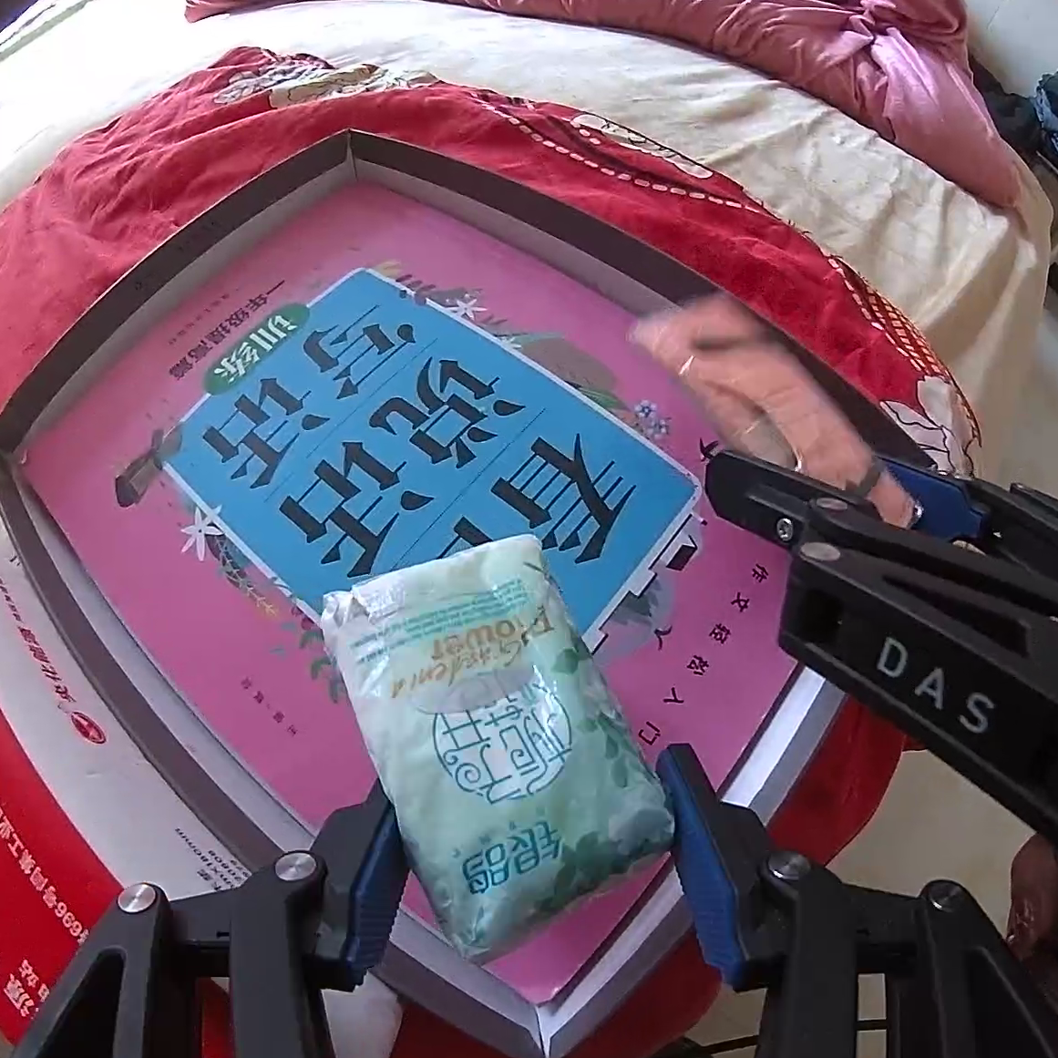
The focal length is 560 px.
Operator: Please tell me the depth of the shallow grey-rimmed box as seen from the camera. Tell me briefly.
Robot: It's 7 inches away.
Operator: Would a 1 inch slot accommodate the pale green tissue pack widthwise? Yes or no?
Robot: no
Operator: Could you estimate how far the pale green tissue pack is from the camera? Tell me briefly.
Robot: It's roughly 4 inches from the lens.
